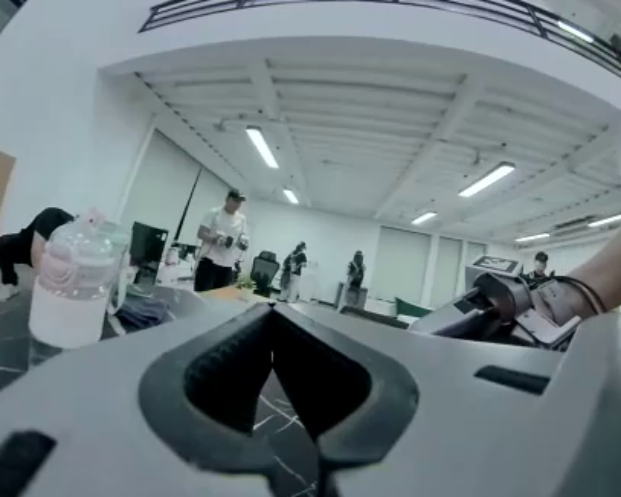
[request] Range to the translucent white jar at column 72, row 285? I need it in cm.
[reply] Approx. 14.4 centimetres
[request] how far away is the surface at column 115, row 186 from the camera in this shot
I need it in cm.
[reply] Approx. 241.0 centimetres
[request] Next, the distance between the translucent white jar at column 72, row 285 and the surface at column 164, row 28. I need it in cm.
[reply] Approx. 289.0 centimetres
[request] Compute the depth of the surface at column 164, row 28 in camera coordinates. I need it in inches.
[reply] Approx. 54.0 inches
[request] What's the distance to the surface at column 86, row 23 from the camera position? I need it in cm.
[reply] Approx. 98.6 centimetres
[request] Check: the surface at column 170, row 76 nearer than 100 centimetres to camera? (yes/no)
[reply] No
